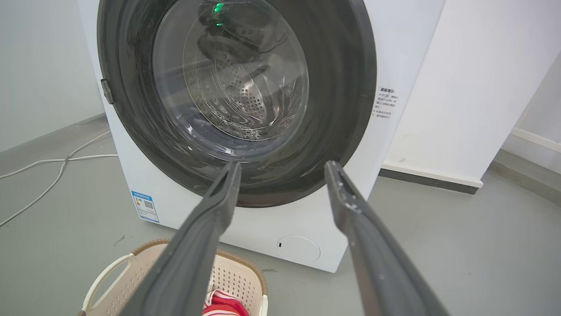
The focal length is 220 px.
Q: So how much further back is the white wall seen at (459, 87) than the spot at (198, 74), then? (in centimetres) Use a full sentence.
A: The distance from the camera to the white wall seen at (459, 87) exceeds that to the spot at (198, 74) by 35.5 cm.
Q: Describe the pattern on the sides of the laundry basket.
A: The basket's sides are dotted with rows of small holes.
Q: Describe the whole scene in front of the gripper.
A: A white front-loading washing machine with a dark round door stands on a grey floor, with a light-coloured basket holding red and white fabric in front of it. A white cable lies on the floor to the left, and pale walls are visible behind. The two dark fingers of a gripper reach in from the bottom of the view.
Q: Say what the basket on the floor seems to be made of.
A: Light-coloured plastic
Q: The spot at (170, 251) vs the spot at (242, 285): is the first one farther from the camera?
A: no
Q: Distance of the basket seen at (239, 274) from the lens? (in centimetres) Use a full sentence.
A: Looking through the camera, the basket seen at (239, 274) is about 48.2 cm away.
